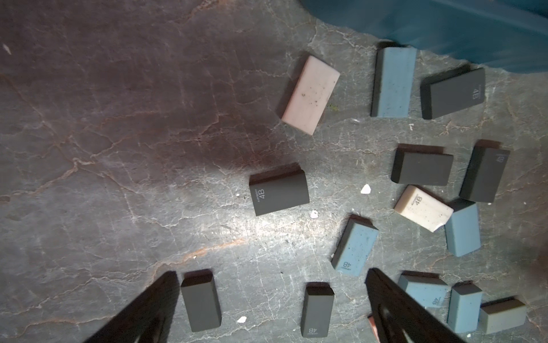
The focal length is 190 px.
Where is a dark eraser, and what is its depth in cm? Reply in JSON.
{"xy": [488, 160], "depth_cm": 16.0}
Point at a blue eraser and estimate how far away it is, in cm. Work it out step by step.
Pixel: (394, 69)
Endpoints: (375, 79), (412, 84)
Size in the image = √((412 − 375)² + (84 − 79)²) = 37 px
Actual size ≈ 2.7 cm
Depth = focal length × actual size / size in the image = 190 × 2.7 / 37 = 13.9 cm
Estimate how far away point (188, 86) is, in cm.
13.5
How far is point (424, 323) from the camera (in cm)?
6.2
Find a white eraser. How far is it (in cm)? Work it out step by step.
Pixel: (417, 205)
Endpoints: (401, 196), (446, 223)
Size in the image = √((446 − 401)² + (223 − 196)²) = 52 px
Actual size ≈ 4.8 cm
Depth = focal length × actual size / size in the image = 190 × 4.8 / 52 = 17.5 cm
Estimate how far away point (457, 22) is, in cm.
8.9
